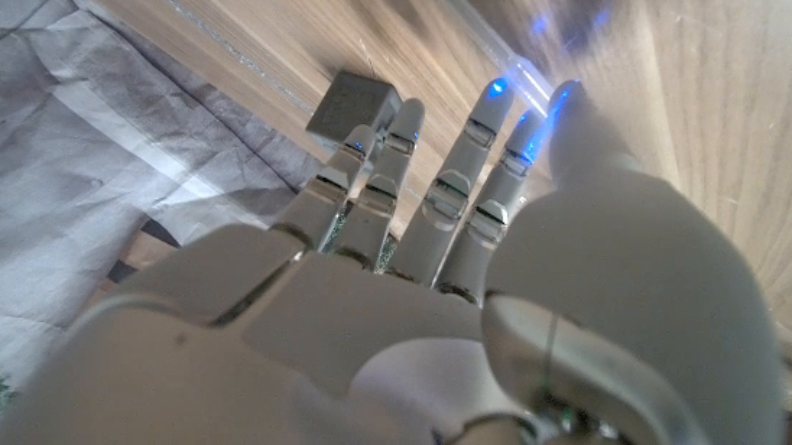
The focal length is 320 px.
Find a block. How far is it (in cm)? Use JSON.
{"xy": [351, 104], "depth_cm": 24.2}
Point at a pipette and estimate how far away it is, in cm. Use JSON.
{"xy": [479, 20], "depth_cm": 14.6}
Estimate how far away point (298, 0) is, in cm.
20.0
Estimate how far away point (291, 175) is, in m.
0.654
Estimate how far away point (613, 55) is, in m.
0.128
